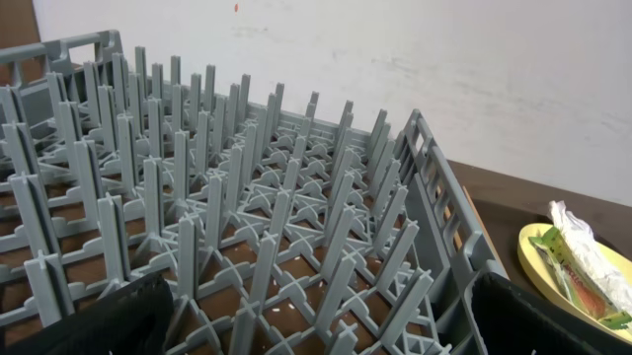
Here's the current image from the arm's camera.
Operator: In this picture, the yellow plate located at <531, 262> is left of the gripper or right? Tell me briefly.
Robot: Right, I think.
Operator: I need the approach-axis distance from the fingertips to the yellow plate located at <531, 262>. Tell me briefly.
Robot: Around 22.1 cm to go.
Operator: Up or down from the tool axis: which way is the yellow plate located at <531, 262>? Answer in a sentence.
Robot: The gripper should go down.
